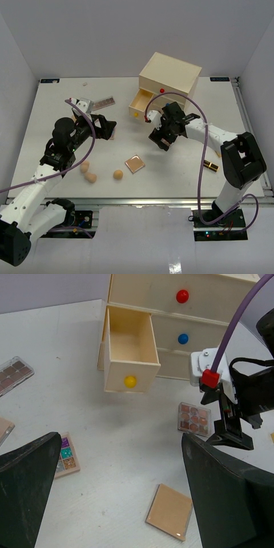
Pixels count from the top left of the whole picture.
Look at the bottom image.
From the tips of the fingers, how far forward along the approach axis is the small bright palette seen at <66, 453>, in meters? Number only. 0.105
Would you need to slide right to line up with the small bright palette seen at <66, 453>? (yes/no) no
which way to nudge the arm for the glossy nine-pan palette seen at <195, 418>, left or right right
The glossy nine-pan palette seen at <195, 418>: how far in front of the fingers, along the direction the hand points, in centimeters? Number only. 21.3
